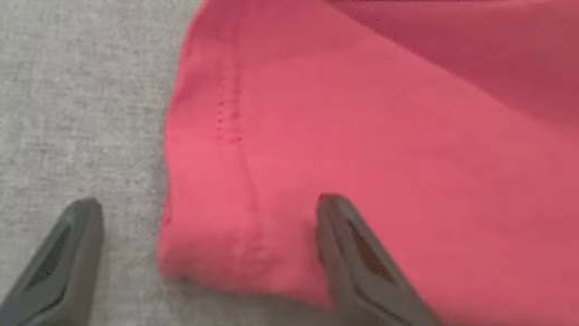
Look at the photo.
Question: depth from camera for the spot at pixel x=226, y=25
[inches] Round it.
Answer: The depth of the spot at pixel x=226, y=25 is 5 in.

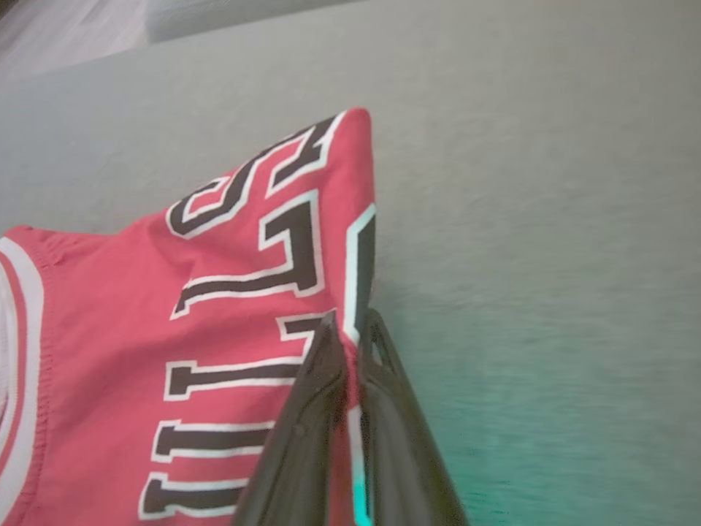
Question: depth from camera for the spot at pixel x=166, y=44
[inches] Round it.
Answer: The depth of the spot at pixel x=166, y=44 is 13 in.

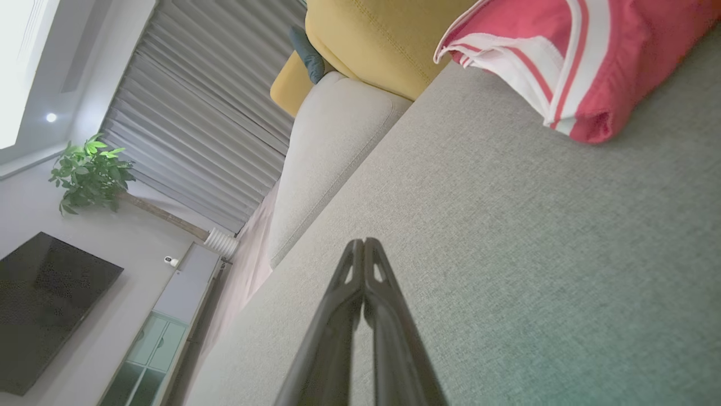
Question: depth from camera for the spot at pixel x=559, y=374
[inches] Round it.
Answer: The depth of the spot at pixel x=559, y=374 is 5 in.

